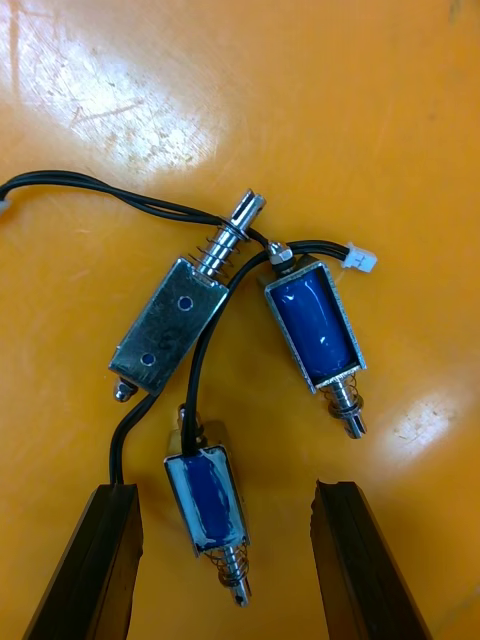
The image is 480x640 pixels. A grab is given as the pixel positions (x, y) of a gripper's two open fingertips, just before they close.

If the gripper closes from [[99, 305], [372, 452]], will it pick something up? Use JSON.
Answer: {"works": true}

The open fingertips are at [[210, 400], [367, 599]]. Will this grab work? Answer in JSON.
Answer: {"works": false, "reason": "finger_hits_object"}

